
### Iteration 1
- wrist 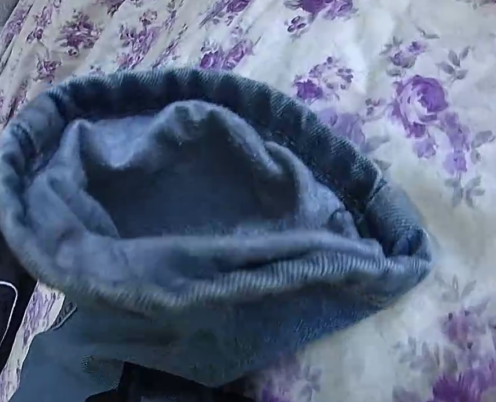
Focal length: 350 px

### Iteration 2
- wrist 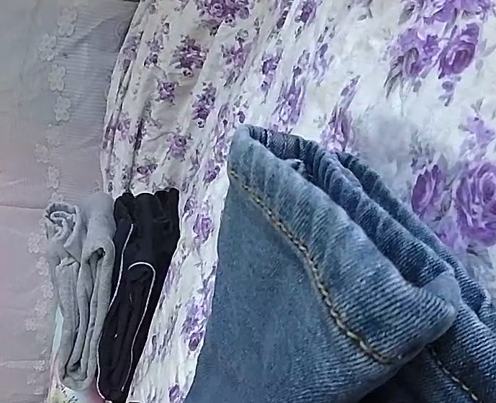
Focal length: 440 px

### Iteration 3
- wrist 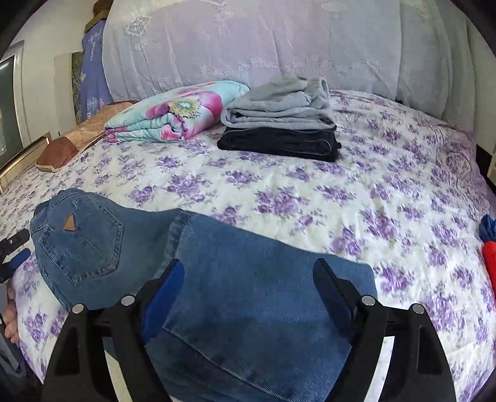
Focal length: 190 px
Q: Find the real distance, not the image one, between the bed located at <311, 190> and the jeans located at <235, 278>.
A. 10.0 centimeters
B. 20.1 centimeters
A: B. 20.1 centimeters
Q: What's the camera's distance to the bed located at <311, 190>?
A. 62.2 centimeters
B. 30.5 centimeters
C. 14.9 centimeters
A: B. 30.5 centimeters
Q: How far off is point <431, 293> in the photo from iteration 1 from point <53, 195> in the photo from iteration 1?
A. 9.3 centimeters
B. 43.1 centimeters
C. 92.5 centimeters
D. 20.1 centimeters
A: A. 9.3 centimeters
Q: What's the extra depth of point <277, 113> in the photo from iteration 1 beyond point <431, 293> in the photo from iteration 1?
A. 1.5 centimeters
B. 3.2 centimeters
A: B. 3.2 centimeters
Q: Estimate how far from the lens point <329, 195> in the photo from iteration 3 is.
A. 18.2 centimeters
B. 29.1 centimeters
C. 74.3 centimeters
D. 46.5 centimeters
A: B. 29.1 centimeters
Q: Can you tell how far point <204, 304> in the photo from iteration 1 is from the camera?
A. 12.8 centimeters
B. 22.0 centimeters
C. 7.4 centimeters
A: C. 7.4 centimeters
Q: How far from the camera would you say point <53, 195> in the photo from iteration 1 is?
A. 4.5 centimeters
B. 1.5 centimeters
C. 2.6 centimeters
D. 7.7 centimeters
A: D. 7.7 centimeters
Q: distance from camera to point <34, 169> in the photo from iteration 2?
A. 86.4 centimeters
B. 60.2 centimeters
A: A. 86.4 centimeters
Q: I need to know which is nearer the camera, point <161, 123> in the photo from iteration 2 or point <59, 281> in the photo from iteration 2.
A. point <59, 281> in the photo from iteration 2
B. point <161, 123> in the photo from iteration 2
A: A. point <59, 281> in the photo from iteration 2
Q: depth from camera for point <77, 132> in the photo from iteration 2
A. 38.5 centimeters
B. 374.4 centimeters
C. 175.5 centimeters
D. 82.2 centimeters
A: D. 82.2 centimeters
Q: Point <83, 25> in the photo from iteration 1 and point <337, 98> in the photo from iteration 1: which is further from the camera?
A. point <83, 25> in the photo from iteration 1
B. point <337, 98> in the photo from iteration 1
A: A. point <83, 25> in the photo from iteration 1
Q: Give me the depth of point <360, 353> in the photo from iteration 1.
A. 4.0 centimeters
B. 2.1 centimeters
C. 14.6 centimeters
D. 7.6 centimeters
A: D. 7.6 centimeters
